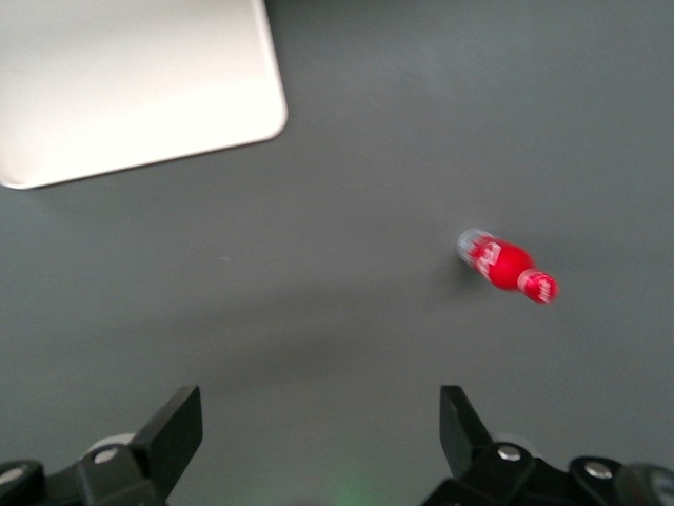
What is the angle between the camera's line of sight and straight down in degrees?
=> 12
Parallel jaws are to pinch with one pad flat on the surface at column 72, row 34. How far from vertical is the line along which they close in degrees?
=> 0
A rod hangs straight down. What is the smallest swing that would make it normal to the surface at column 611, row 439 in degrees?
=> 0
